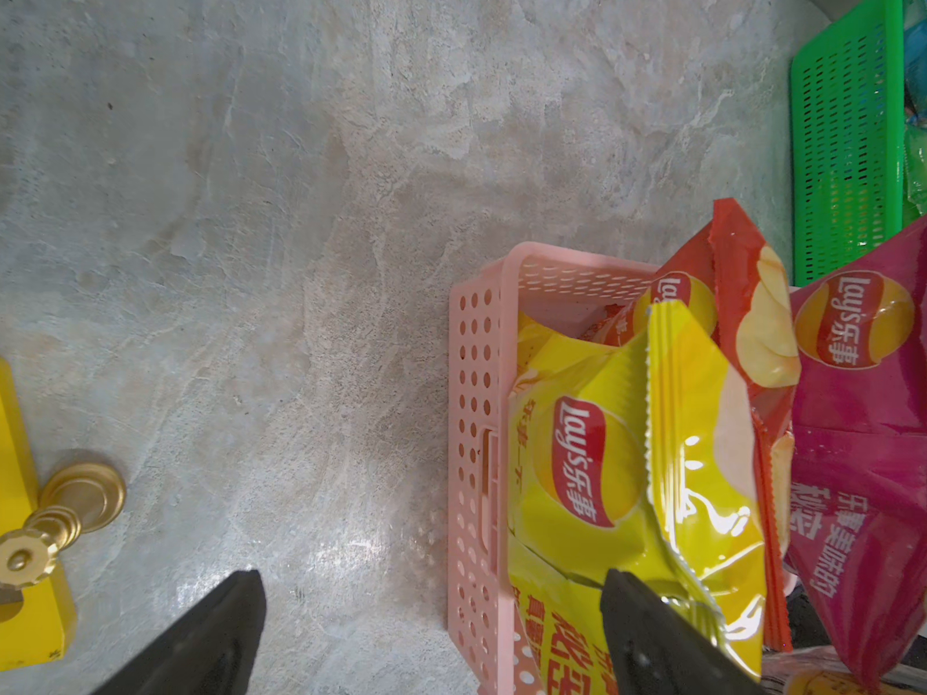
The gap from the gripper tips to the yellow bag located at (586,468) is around six centimetres.
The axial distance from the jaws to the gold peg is four centimetres.
